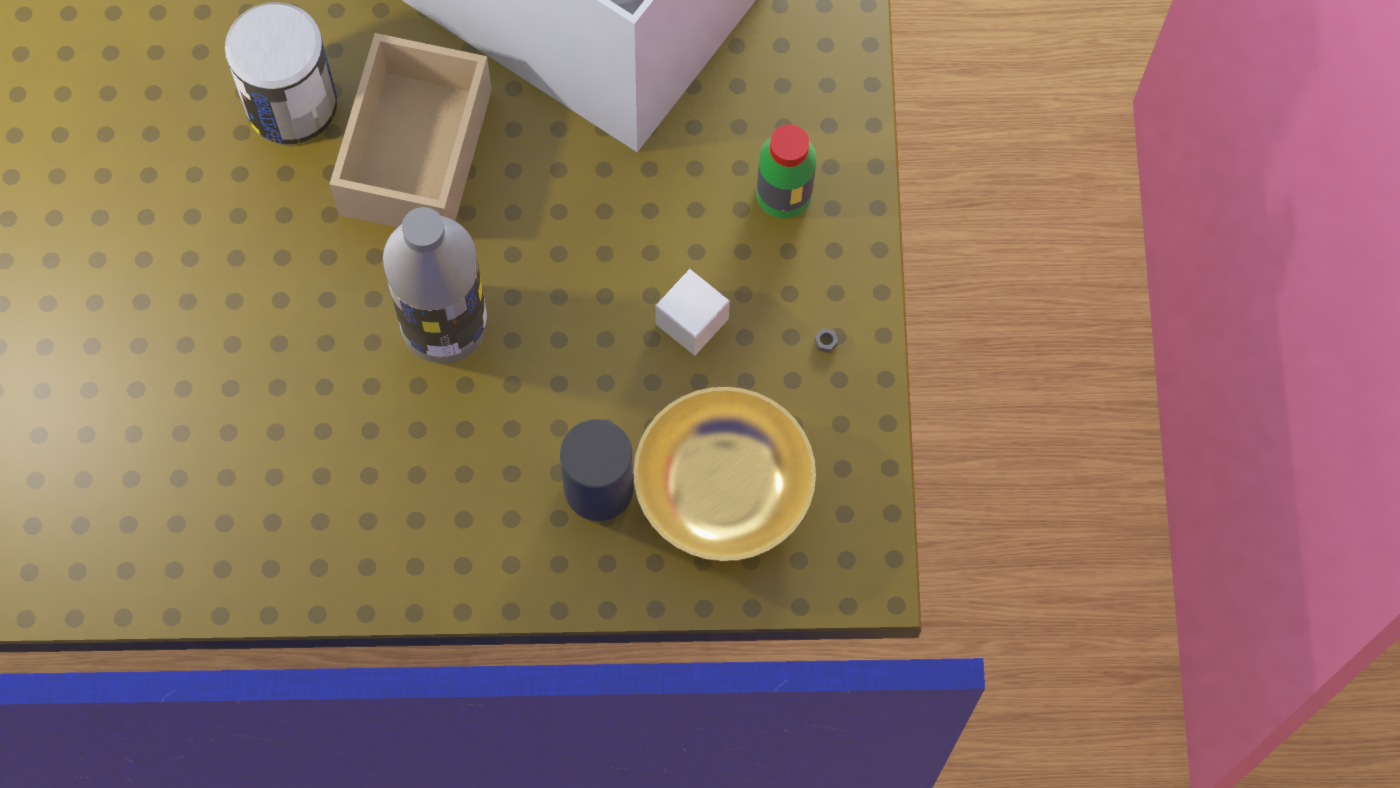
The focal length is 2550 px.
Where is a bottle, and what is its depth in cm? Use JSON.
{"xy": [786, 172], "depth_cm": 196.9}
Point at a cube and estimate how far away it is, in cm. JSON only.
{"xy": [692, 312], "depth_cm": 196.7}
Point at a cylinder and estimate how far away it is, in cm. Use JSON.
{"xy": [597, 469], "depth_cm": 187.5}
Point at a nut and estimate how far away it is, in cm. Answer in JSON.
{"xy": [827, 334], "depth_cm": 200.2}
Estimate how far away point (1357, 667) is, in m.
2.033
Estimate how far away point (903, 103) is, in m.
2.867
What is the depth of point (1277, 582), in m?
2.237
